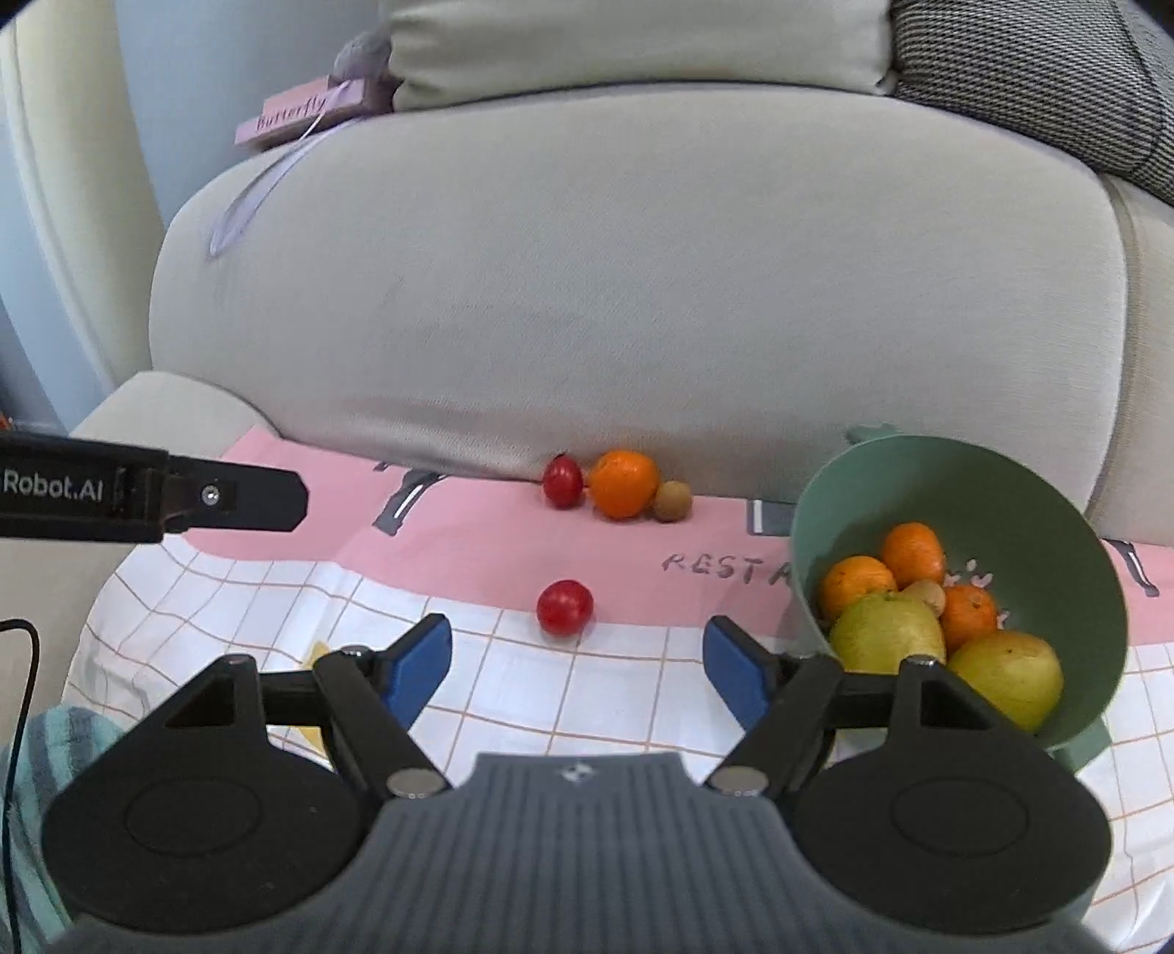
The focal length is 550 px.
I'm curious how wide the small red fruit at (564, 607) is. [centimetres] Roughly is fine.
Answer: 3 cm
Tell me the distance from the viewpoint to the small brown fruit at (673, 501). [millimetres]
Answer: 358 mm
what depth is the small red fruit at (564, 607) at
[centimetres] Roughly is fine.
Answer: 29 cm
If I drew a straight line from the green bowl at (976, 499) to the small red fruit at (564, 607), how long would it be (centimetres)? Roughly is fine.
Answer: 25 cm
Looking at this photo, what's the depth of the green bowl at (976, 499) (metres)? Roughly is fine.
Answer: 0.28 m
